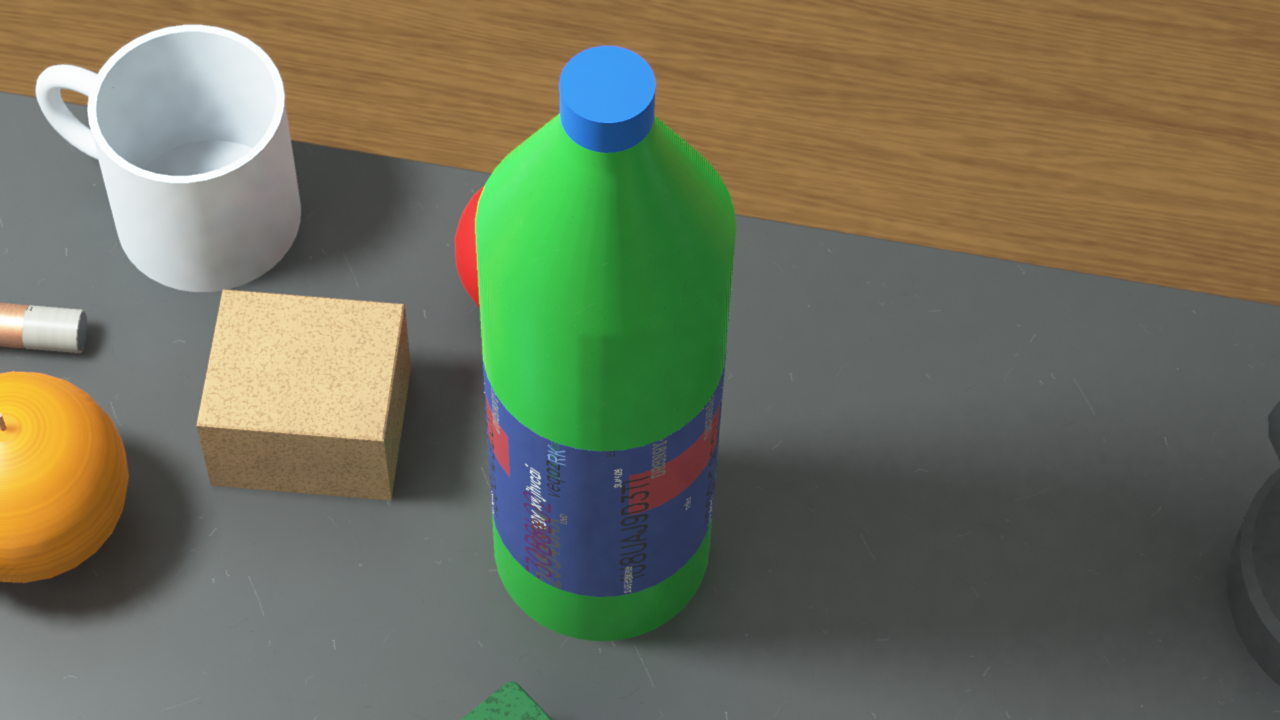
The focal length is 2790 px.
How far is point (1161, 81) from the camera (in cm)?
239.3
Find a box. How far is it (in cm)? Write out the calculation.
Pixel: (305, 395)
Edges: (204, 386), (405, 403)
Size in the image = sqrt((405 - 204)^2 + (403 - 386)^2) = 202 px
Actual size ≈ 8.3 cm
Distance from the camera = focal length * actual size / size in the image = 2790 * 8.3 / 202 = 114.6 cm
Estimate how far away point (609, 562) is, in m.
1.057
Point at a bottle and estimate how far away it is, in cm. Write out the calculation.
Pixel: (604, 355)
Edges: (482, 343), (726, 343)
Size in the image = 726 - 482 = 244 px
Actual size ≈ 8.5 cm
Distance from the camera = focal length * actual size / size in the image = 2790 * 8.5 / 244 = 97.2 cm
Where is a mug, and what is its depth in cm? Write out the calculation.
Pixel: (188, 130)
Edges: (141, 37), (228, 288)
Size in the image = sqrt((228 - 141)^2 + (288 - 37)^2) = 266 px
Actual size ≈ 11.3 cm
Distance from the camera = focal length * actual size / size in the image = 2790 * 11.3 / 266 = 118.5 cm
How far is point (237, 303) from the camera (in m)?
1.135
